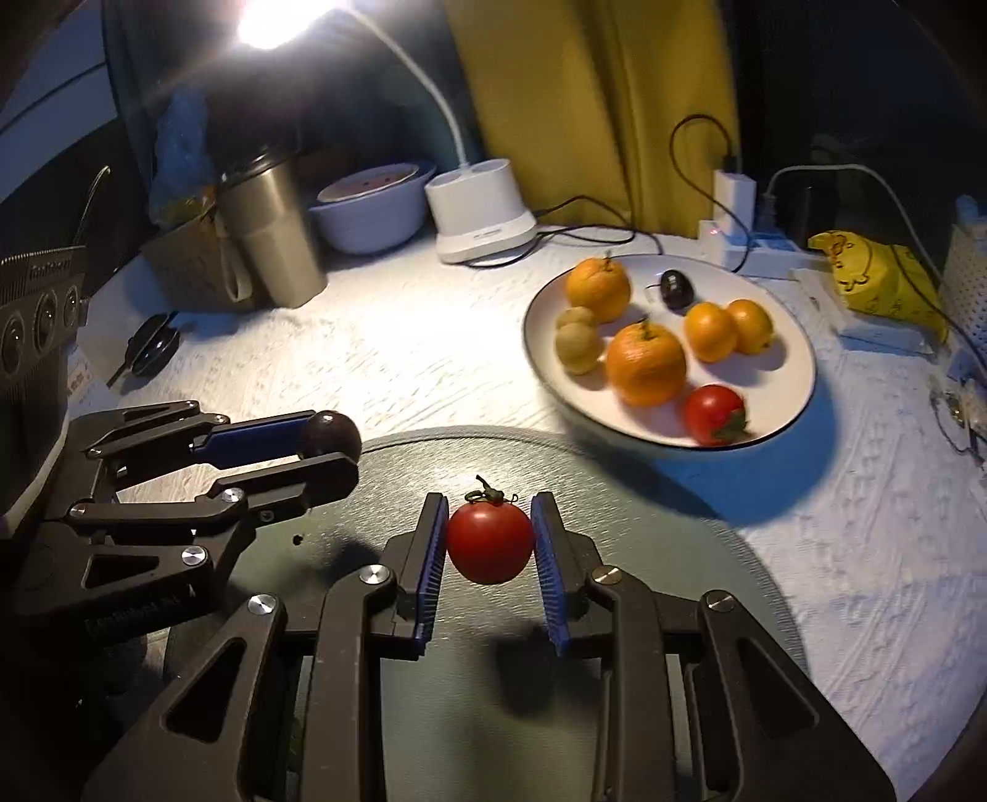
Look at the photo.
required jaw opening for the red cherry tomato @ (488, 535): 0.03 m
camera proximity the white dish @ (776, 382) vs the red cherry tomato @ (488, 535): the red cherry tomato
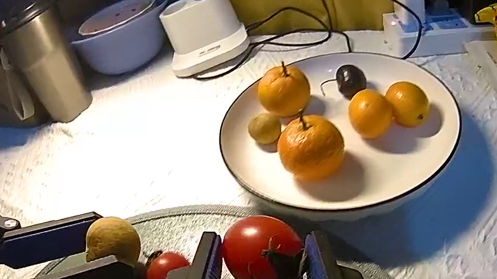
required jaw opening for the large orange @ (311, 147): 0.04 m
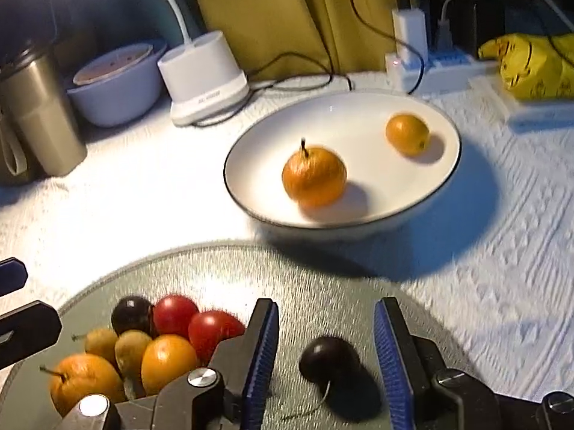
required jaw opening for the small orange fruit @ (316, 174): 0.04 m
